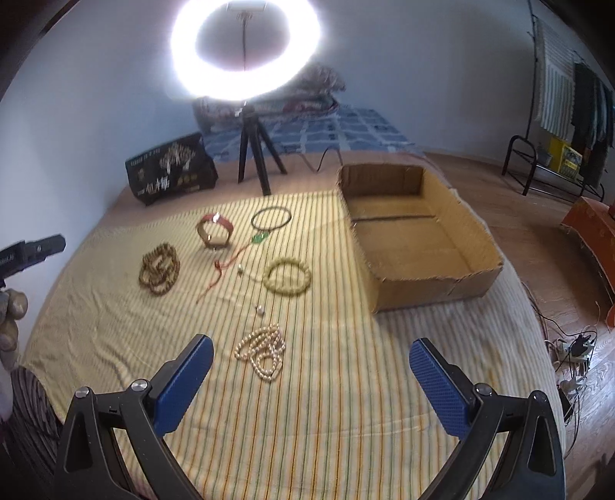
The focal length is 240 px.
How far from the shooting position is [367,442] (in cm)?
16.1

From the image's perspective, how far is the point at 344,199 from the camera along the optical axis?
404 millimetres

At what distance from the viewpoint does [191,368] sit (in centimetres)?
8.1

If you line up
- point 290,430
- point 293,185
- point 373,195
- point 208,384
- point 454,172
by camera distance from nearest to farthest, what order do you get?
point 290,430
point 208,384
point 373,195
point 293,185
point 454,172

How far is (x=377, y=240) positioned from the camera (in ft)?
1.077

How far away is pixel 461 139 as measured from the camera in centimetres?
139.7

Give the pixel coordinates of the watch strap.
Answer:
(215, 230)

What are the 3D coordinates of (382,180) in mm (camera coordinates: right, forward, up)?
(132, 396, 157)

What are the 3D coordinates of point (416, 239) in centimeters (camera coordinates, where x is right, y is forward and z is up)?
(15.9, 32.4, 4.1)

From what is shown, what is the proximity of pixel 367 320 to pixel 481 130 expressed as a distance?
204.3 cm

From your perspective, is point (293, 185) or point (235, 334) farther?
point (293, 185)

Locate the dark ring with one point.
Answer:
[271,219]

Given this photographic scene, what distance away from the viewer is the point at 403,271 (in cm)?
28.3

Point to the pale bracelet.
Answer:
(287, 277)

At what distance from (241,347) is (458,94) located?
201.1 cm

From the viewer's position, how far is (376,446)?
0.157 metres

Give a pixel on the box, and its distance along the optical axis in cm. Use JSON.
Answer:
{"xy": [415, 234], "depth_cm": 33.2}

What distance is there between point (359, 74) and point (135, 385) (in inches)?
71.10

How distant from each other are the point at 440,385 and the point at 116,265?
1.669 ft

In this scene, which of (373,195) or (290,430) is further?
(373,195)

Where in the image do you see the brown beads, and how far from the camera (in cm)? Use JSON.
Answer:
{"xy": [159, 267], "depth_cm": 32.8}

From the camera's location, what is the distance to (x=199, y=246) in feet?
1.185
